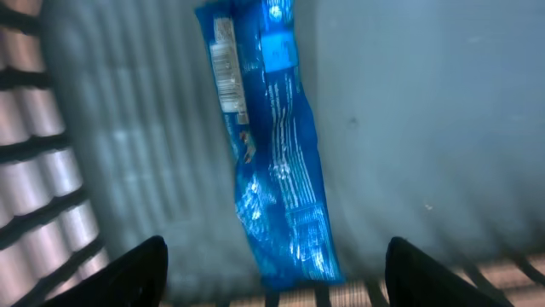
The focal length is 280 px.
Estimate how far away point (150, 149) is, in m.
0.187
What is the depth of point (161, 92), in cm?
17.9
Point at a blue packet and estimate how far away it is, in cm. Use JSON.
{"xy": [277, 162], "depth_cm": 16.9}
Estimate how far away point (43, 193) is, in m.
0.148
